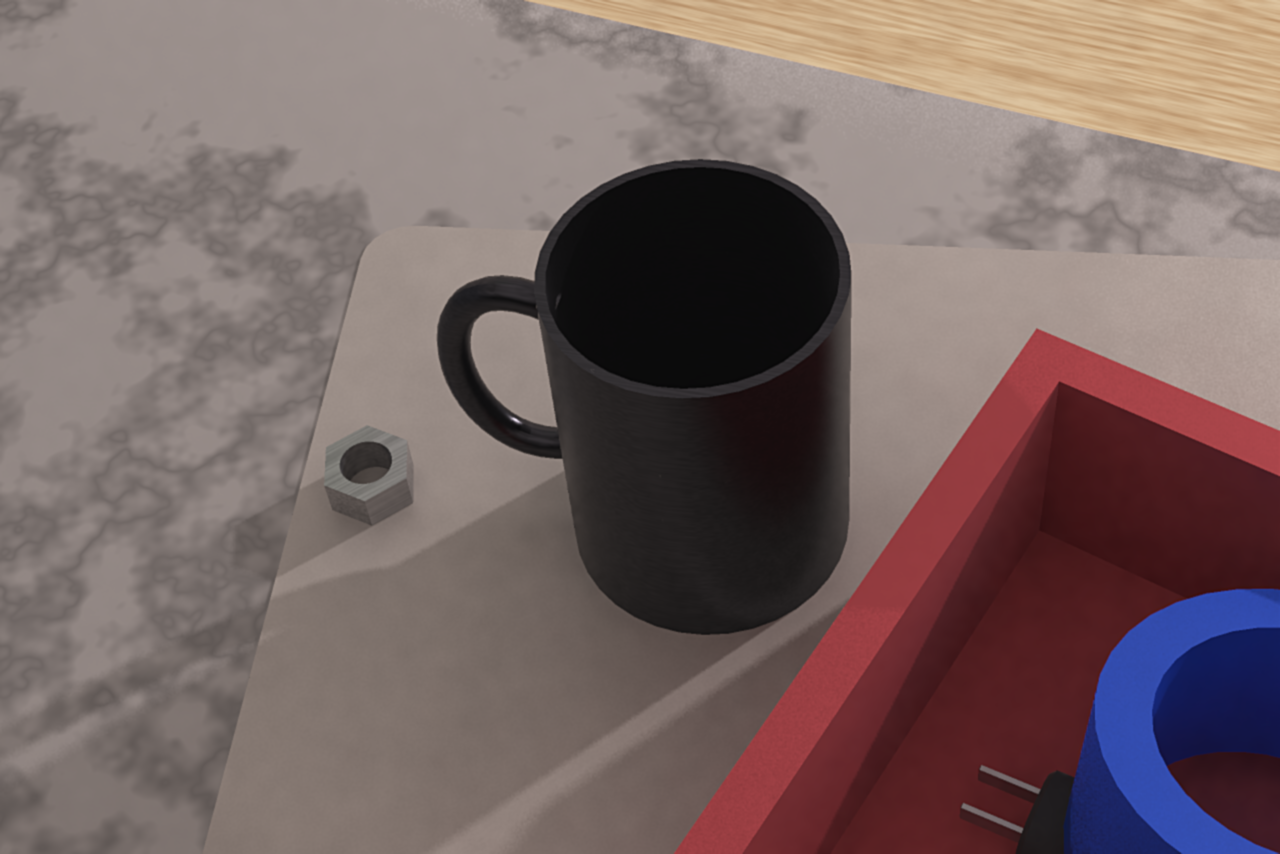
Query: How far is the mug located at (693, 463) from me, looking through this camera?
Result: around 56.0 cm
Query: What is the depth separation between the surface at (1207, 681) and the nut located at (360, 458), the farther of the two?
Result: around 12.0 cm
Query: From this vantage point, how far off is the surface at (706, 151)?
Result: around 75.1 cm
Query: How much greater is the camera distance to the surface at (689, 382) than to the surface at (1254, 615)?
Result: around 11.8 cm
